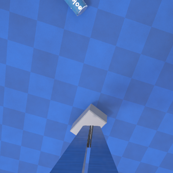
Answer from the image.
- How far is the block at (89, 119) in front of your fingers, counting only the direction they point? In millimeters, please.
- 18 mm.
